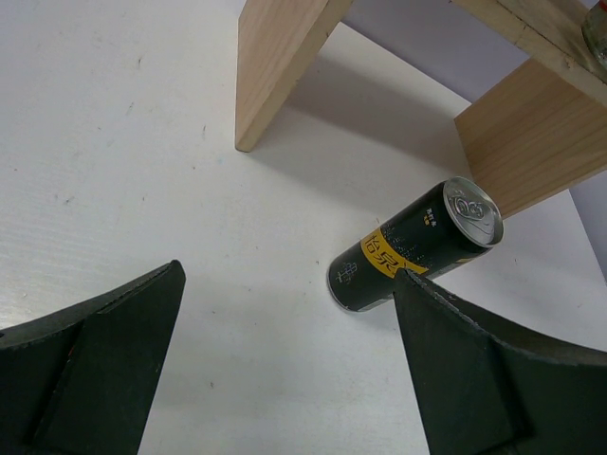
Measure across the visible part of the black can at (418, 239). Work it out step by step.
Real size ≈ 14.9 cm
Endpoints: (328, 285), (493, 202)
Size in pixels = √((493 - 328)² + (285 - 202)²) = 185 px
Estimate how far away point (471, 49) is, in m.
0.605
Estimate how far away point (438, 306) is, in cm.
10.5
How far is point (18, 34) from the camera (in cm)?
29.2
